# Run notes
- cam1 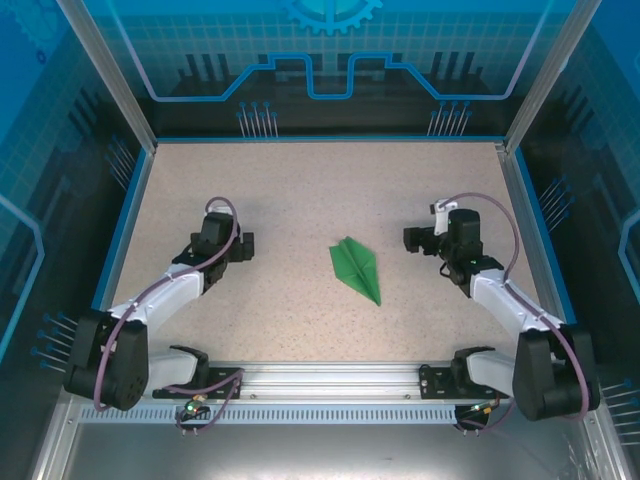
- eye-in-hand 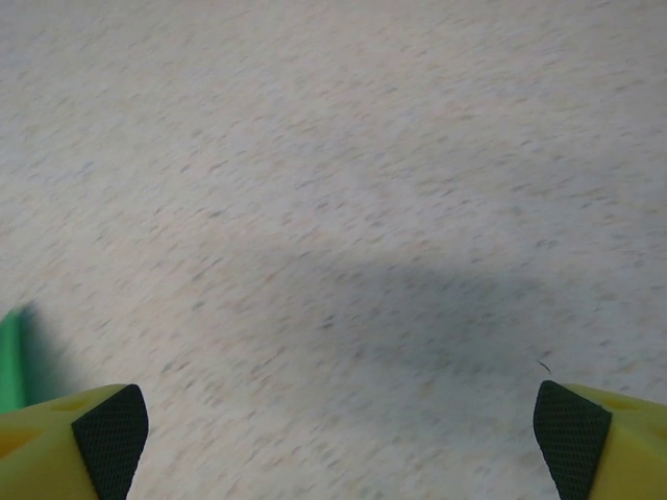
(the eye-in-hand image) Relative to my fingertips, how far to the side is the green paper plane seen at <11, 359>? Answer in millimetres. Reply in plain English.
The side-to-side move that centers the gripper on the green paper plane seen at <11, 359> is 166 millimetres to the left.
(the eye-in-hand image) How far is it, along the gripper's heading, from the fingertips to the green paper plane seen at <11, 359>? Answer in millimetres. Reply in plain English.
The along-axis distance from the fingertips to the green paper plane seen at <11, 359> works out to 91 millimetres.
